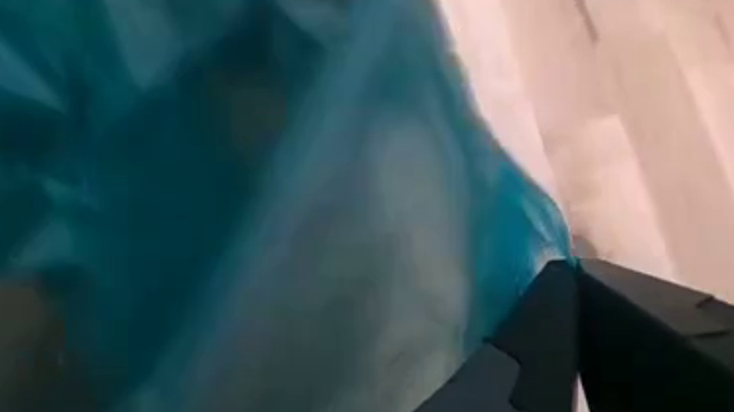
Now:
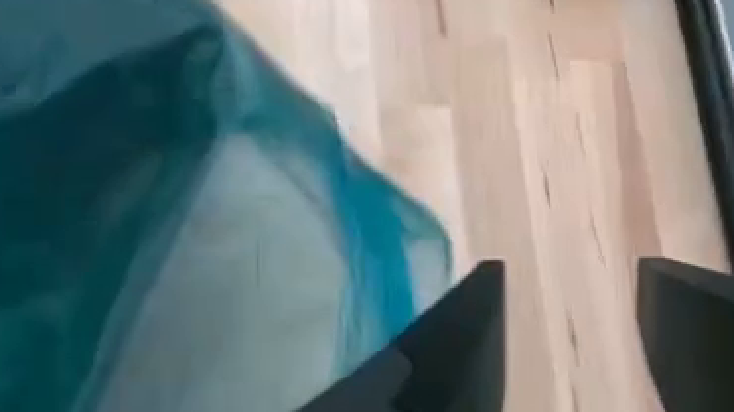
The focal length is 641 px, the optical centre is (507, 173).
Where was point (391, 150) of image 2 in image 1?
[565, 176]
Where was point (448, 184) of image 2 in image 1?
[640, 201]
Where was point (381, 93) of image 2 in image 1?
[540, 115]
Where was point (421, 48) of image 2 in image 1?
[573, 58]
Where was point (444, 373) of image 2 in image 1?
on the gripper
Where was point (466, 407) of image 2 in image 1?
on the gripper
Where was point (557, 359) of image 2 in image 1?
out of view
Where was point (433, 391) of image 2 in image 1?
on the gripper
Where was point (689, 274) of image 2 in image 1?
on the gripper
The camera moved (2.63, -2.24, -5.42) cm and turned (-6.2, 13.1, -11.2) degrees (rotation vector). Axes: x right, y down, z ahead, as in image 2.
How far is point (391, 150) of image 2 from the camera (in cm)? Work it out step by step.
Same point in image 1: (565, 176)
Lens distortion: small
Without the rotation = (565, 176) rotated by (6.2, -13.1, 11.2) degrees = (424, 103)
Parallax in y = 103 − 150 = -47 px
Pixels from centre = 103 − 173 = -70 px
Depth = (focal length × move down − pixels from centre × move ahead) / parallax = (641 × (-2.24) − (-70) × (-5.42)) / (-47) = (-1435.84 − 379.4) / (-47) = -1815.24 / (-47) = 38.6 cm
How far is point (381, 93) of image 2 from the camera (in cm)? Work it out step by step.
Same point in image 1: (540, 115)
Lens distortion: small
Without the rotation = (540, 115) rotated by (6.2, -13.1, 11.2) degrees = (410, 36)
Parallax in y = 36 − 93 = -57 px
Pixels from centre = 36 − 173 = -137 px
Depth = (focal length × move down − pixels from centre × move ahead) / parallax = (641 × (-2.24) − (-137) × (-5.42)) / (-57) = (-1435.84 − 742.54) / (-57) = -2178.38 / (-57) = 38.2 cm
